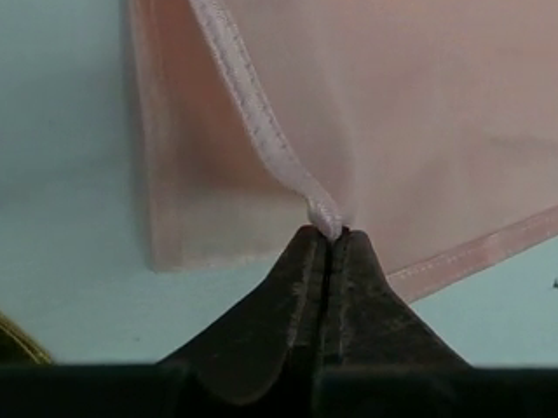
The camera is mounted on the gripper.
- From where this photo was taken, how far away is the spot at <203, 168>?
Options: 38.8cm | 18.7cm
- 18.7cm
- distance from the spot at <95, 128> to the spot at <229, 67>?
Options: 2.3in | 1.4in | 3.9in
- 1.4in
